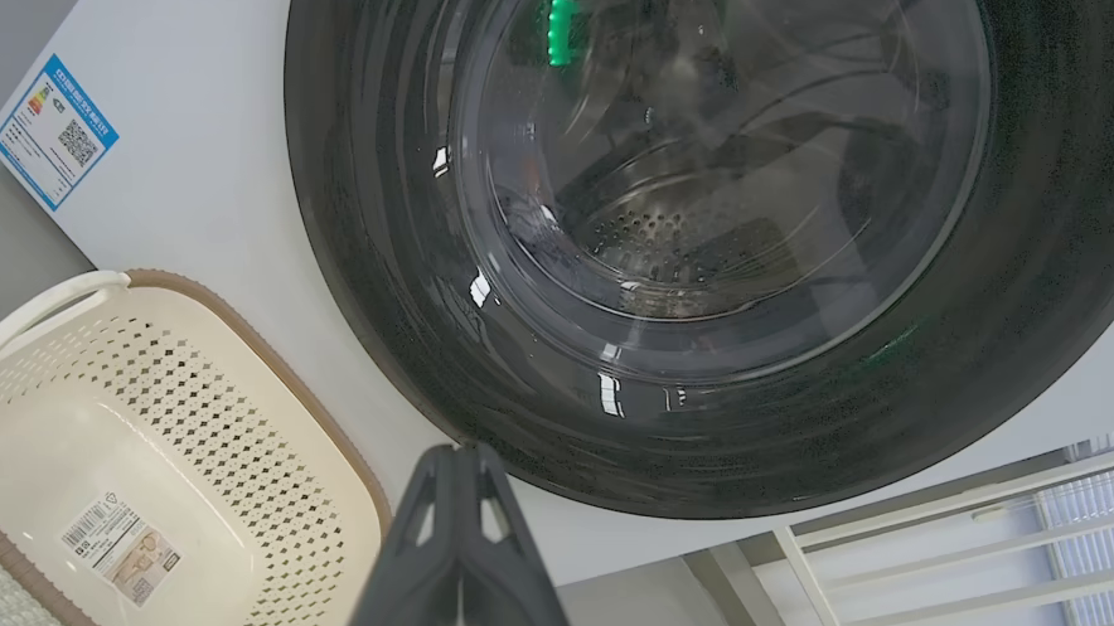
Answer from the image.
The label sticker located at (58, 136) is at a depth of 0.437m.
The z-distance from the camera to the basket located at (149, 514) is 0.472m.
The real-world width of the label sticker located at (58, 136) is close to 0.069m.
